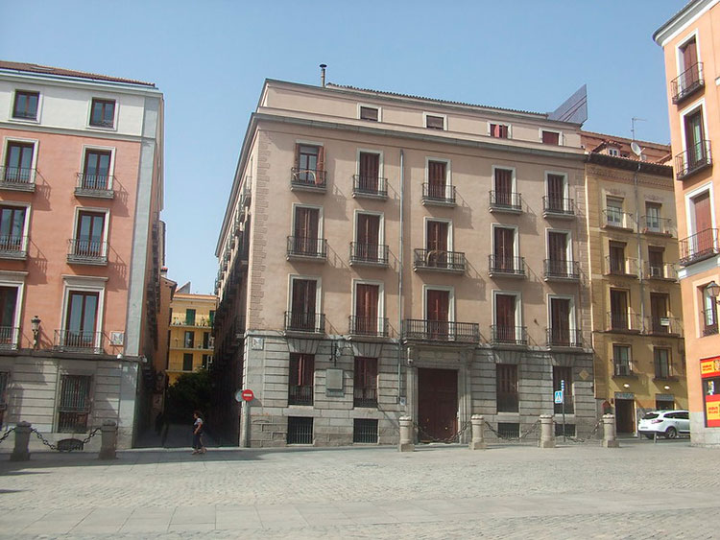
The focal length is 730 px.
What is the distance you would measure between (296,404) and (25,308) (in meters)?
12.3

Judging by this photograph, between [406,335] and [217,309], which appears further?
[217,309]

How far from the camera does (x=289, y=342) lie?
109 ft

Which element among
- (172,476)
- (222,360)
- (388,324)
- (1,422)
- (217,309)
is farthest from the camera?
(217,309)

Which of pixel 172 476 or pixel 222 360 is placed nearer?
pixel 172 476

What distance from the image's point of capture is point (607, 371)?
124ft

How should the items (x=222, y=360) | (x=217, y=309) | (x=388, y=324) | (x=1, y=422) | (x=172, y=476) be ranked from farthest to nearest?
(x=217, y=309), (x=222, y=360), (x=388, y=324), (x=1, y=422), (x=172, y=476)

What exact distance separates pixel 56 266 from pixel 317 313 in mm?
11631

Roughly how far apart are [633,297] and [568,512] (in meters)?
30.0

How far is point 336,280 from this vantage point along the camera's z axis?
114 feet

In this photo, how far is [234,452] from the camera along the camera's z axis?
2850 centimetres

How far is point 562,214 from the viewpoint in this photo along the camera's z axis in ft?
127

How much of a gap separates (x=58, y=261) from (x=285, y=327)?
33.7ft

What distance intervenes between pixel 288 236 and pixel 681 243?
17.3 meters

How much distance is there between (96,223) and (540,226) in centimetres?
2215

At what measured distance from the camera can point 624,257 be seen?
130 feet

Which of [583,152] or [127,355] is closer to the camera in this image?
[127,355]

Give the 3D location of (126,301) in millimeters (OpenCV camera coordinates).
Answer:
(-10249, 1389, 31875)

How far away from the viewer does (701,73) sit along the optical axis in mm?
30359

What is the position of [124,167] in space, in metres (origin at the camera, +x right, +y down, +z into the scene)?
(-10.71, -4.67, 33.03)

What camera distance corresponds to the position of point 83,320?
31.3m

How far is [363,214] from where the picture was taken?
35.8 meters

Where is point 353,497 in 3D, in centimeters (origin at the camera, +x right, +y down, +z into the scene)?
(-12, 432, 1381)
